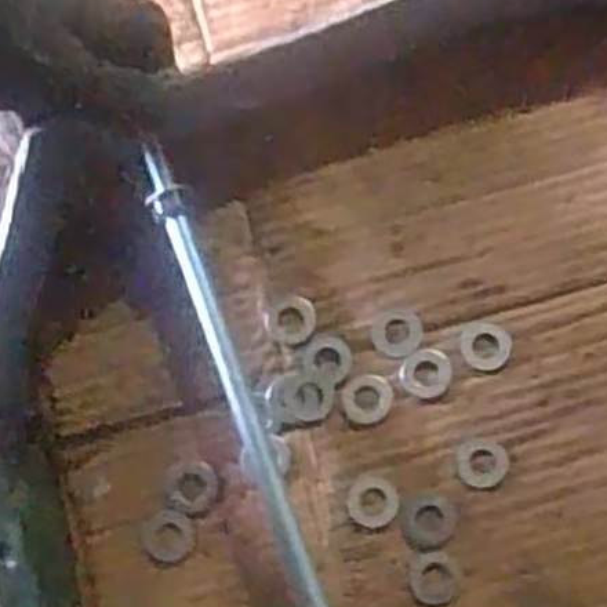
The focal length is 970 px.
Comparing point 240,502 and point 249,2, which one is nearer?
point 240,502

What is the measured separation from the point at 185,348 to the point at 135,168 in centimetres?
9.1

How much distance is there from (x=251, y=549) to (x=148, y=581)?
0.05 m

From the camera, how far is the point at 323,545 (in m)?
0.46

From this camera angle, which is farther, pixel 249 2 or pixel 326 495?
pixel 249 2

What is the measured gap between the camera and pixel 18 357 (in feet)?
1.70

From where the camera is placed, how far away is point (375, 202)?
50.7 centimetres

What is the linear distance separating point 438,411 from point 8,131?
0.25m

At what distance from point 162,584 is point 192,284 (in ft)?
0.48

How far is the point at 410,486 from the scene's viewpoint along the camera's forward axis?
0.46 metres

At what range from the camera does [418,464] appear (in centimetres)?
46.3

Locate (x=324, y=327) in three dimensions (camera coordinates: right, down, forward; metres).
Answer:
(0.011, 0.013, 0.491)

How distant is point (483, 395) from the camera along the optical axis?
469mm

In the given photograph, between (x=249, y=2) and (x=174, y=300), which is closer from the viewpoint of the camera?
(x=174, y=300)

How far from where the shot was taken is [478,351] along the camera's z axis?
47.6 cm

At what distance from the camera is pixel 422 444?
1.526 feet

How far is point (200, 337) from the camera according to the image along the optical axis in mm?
502

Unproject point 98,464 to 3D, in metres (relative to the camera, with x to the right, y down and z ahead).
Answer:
(-0.100, 0.081, 0.494)

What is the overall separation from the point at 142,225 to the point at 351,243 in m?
0.10

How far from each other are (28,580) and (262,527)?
114 mm

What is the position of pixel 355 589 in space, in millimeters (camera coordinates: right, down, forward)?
(23, 135, 448)
